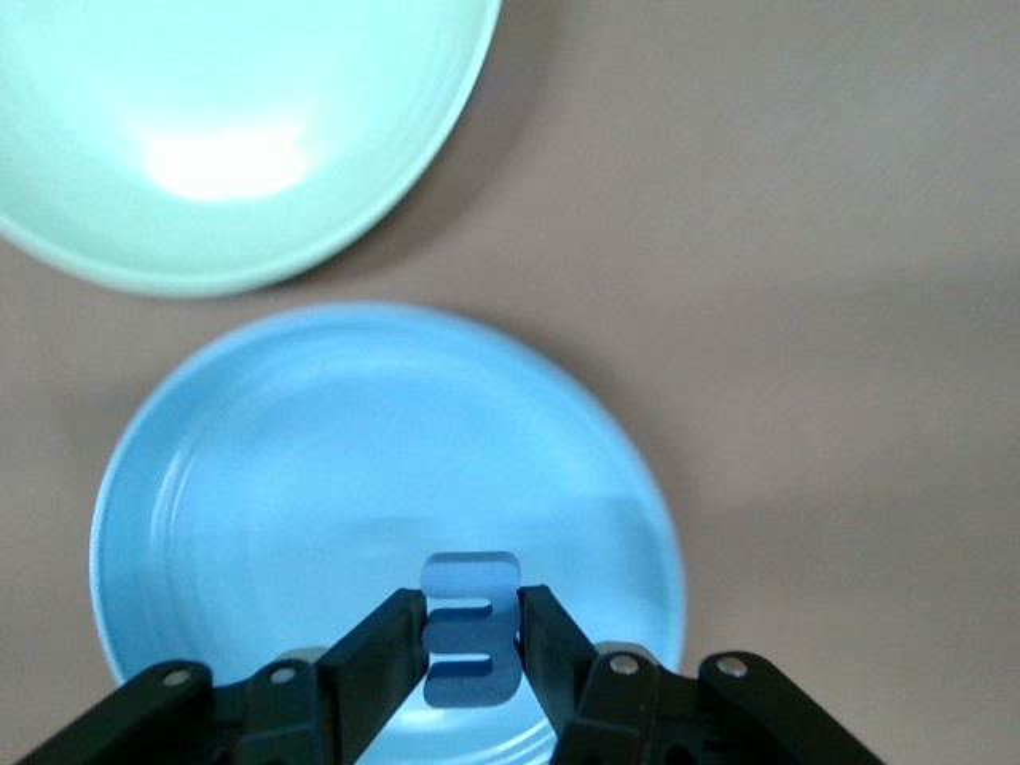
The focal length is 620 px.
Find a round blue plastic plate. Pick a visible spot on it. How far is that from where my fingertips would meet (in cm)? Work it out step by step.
Where the fingertips would meet: pixel (473, 609), depth ~ 16.4 cm
Round blue plastic plate: pixel (338, 445), depth ~ 21.5 cm
Ahead = object depth - fingertip depth = 21.5 - 16.4 = 5.1 cm
Right of the fingertips ~ -5.0 cm
Down from the fingertips ~ -3.9 cm
Straight-line distance = sqrt(ahead**2 + right**2 + down**2) = sqrt(5.1**2 + (-5.0)**2 + (-3.9)**2) = 8.1 cm
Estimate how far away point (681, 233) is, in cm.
20.3
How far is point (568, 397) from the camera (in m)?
0.203
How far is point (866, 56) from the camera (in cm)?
18.9
